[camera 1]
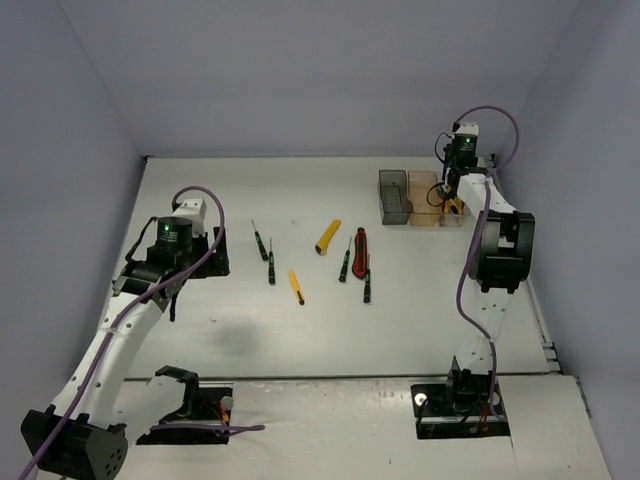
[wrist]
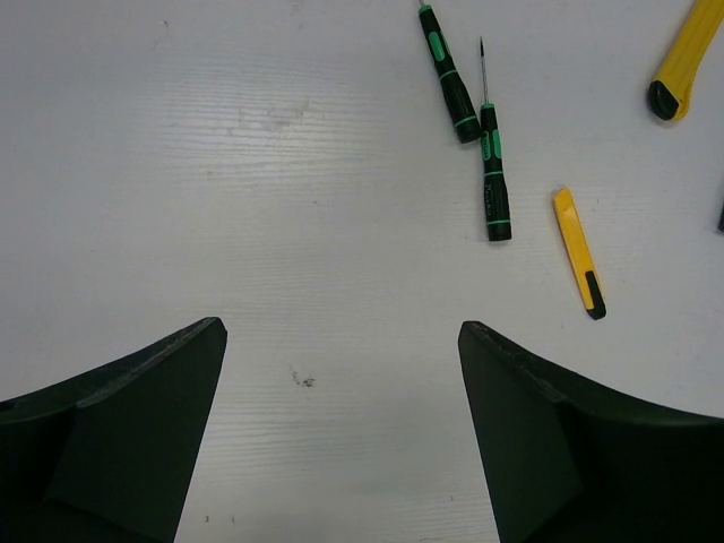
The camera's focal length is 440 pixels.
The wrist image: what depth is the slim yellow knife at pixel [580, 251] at 32.3 cm
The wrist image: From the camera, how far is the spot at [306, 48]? 30.5 cm
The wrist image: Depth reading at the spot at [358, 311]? 31.9 cm
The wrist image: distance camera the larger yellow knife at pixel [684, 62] 31.7 cm
